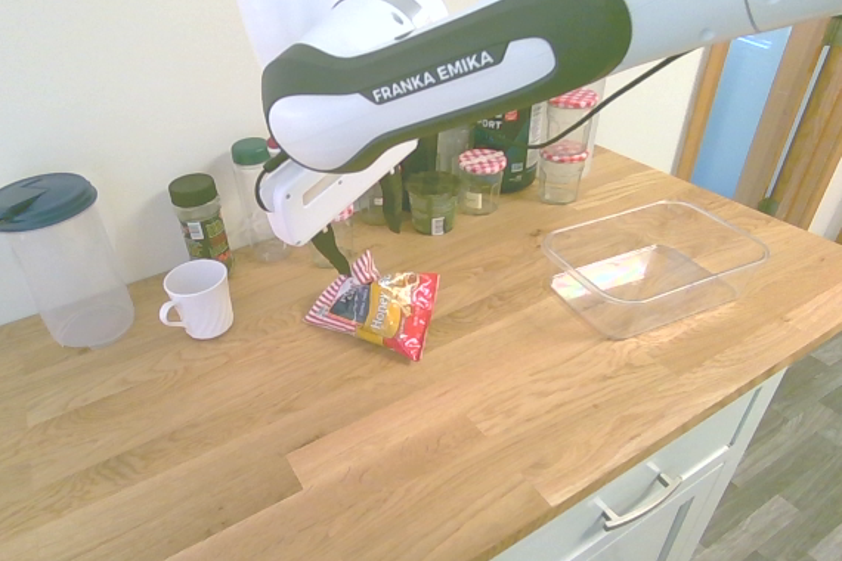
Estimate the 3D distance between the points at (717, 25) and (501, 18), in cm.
10.8
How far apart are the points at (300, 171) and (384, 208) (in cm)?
17.0
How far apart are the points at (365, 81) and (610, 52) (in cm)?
14.3
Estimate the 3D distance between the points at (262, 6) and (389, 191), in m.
0.27
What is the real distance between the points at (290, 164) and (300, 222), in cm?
5.9
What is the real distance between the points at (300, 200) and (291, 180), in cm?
2.5
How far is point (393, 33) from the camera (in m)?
0.42
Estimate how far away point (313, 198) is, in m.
0.59
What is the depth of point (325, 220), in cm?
61.8
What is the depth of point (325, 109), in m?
0.39
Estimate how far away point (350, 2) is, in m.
0.44
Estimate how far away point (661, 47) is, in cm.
31.3
